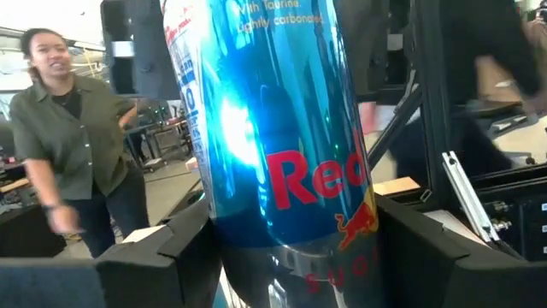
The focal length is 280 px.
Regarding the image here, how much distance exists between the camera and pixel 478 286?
5.3 centimetres

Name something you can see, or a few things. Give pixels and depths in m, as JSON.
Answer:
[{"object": "red lettering", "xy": [281, 181], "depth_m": 0.070}, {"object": "can", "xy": [282, 128], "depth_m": 0.070}]

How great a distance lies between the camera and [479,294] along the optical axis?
0.053 m

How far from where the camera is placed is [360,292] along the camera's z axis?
2.87 inches

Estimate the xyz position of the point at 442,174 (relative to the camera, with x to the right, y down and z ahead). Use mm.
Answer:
(316, 33, 520)

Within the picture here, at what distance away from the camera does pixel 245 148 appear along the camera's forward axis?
0.234ft

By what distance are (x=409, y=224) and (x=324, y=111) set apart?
0.129 feet

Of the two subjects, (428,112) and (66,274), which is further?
(428,112)

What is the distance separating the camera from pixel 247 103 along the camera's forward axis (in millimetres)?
70

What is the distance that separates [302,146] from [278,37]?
0.028 m

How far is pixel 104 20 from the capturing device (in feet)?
0.517

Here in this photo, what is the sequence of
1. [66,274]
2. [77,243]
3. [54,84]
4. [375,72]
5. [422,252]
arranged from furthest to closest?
[77,243], [54,84], [375,72], [422,252], [66,274]

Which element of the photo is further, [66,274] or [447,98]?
[447,98]

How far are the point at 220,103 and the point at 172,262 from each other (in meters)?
0.040

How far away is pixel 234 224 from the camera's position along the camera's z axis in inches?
2.97

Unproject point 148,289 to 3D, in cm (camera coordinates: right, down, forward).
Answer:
(-2.3, 2.4, 4.9)

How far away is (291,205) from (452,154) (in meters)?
0.545

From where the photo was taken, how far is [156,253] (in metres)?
0.060
